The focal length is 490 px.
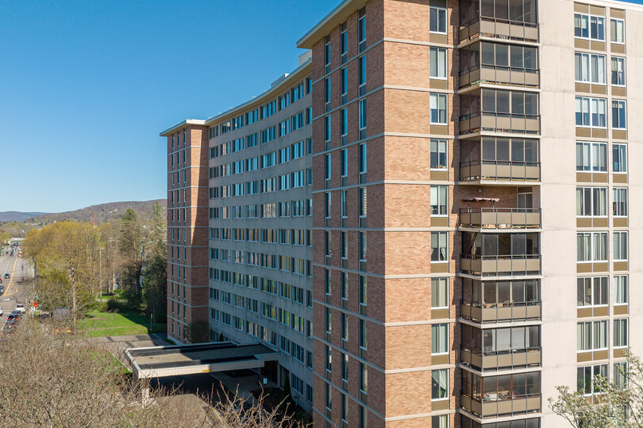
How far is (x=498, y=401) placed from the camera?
21957 mm

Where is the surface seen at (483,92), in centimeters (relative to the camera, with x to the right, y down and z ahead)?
(744, -554, 2299)

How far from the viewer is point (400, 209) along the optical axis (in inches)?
893

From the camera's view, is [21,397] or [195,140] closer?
[21,397]

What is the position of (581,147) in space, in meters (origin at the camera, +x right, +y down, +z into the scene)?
(12.70, -3.26, 24.41)

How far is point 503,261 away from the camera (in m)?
22.6

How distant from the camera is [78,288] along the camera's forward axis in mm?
68338

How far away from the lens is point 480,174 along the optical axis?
2275cm

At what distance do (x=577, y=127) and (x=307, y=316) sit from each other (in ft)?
67.1

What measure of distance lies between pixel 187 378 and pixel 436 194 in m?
31.2

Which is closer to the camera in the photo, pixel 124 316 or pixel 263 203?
pixel 263 203

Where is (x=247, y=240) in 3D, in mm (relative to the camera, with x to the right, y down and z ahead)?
(-6898, 2486, 46046)

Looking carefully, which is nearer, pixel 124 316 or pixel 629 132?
pixel 629 132

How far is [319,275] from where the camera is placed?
28.8m

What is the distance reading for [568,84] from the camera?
79.7 feet

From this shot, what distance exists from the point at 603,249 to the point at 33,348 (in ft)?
119

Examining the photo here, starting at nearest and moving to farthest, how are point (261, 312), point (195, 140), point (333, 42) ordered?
point (333, 42), point (261, 312), point (195, 140)

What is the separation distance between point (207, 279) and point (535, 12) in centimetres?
4164

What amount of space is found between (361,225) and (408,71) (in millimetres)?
7591

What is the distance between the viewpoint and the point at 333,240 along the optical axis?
27.4 m

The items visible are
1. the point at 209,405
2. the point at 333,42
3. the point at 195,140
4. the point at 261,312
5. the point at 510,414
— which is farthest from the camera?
the point at 195,140

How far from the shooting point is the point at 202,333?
53793mm

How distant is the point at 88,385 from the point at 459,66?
82.5 ft
